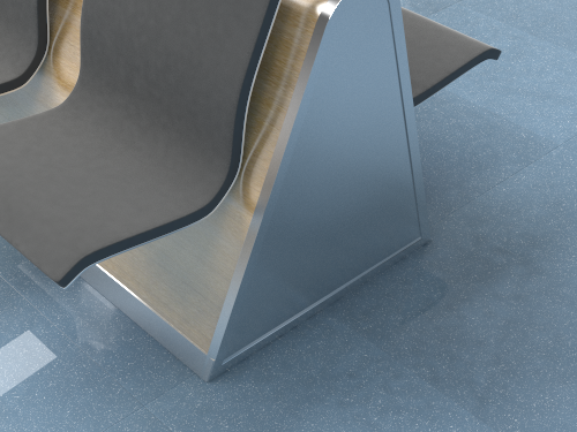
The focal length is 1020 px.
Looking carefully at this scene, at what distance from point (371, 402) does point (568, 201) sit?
0.92 meters

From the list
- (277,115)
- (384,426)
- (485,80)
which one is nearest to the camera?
(277,115)

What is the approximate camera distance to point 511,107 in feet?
10.1

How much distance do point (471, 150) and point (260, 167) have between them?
3.52 ft

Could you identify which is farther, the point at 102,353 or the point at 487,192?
the point at 487,192

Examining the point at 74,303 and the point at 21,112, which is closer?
the point at 74,303

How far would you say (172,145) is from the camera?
2.06 meters

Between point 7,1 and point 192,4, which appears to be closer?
point 192,4

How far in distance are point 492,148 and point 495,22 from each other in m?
0.77

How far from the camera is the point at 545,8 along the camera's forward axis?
142 inches

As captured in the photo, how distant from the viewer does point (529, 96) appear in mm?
3136

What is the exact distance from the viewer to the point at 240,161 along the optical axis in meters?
1.99

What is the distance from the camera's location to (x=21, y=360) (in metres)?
2.13

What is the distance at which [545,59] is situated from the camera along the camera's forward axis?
332 cm

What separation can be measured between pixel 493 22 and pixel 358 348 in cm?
166

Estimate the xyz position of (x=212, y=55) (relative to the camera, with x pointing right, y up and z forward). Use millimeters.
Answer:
(-142, 300, 1923)

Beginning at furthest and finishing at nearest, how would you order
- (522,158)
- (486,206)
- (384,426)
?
(522,158) → (486,206) → (384,426)

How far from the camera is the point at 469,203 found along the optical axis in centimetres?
269

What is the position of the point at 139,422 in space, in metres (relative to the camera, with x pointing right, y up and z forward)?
(-0.30, -0.41, 2.02)

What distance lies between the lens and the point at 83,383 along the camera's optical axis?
6.88ft

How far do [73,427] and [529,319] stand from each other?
1.04m

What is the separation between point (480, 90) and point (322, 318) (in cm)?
115

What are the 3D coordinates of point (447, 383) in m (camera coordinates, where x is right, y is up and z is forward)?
(0.33, -0.35, 2.17)
